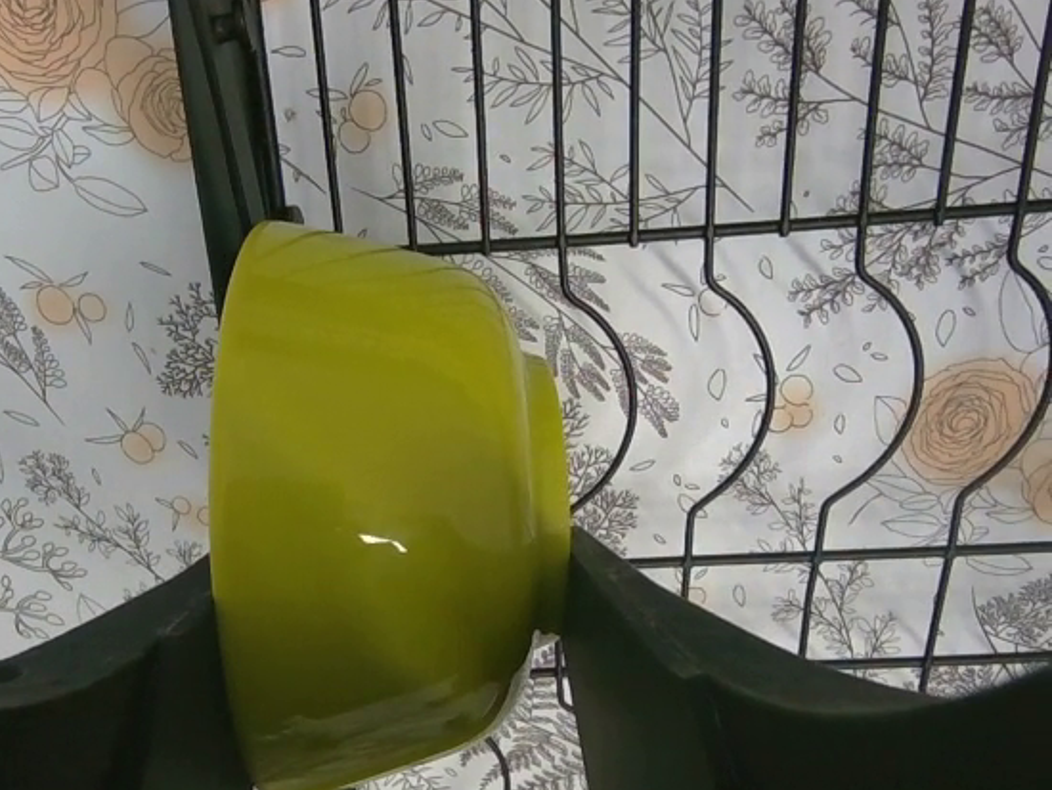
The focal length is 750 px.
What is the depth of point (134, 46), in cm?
19.3
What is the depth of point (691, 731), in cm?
7.2
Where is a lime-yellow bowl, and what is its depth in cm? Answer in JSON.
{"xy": [391, 525], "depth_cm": 10.4}
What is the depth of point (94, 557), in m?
0.247
